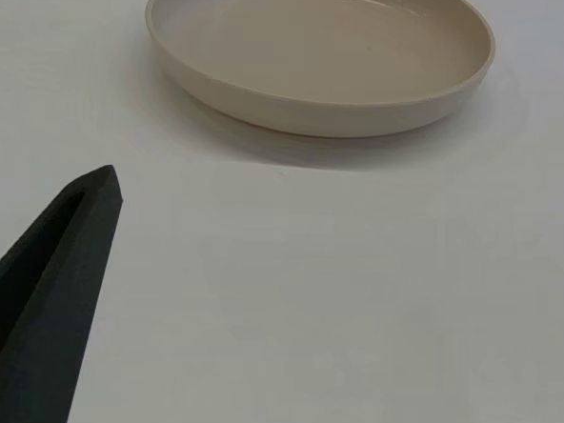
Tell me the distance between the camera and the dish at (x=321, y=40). 41.0 centimeters
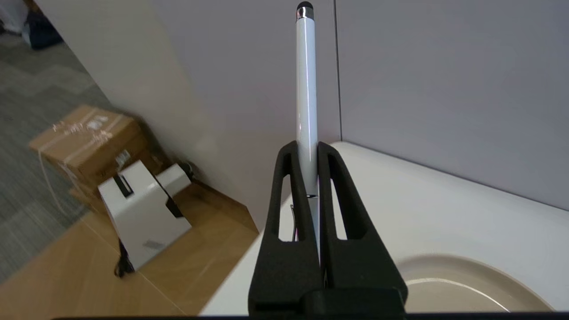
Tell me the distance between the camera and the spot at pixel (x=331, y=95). 47.7 centimeters
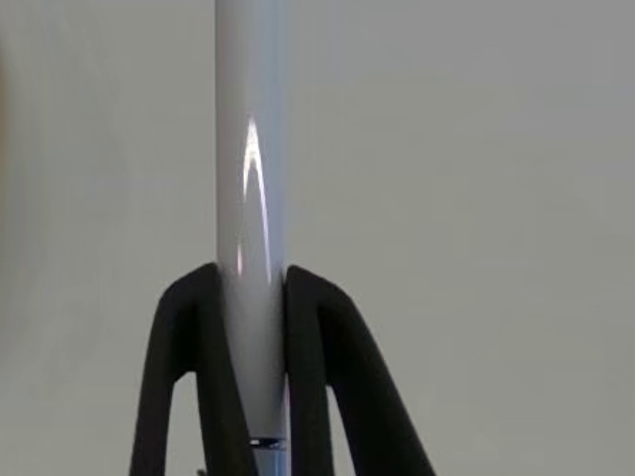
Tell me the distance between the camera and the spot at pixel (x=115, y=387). 23.9 centimeters
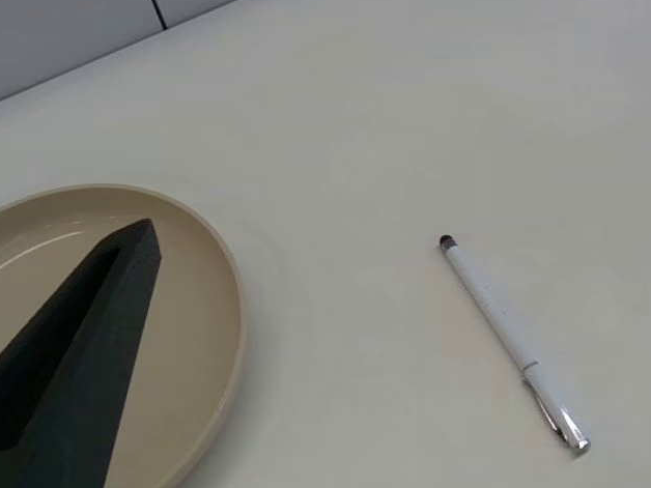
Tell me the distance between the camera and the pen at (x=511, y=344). 34.6 centimeters
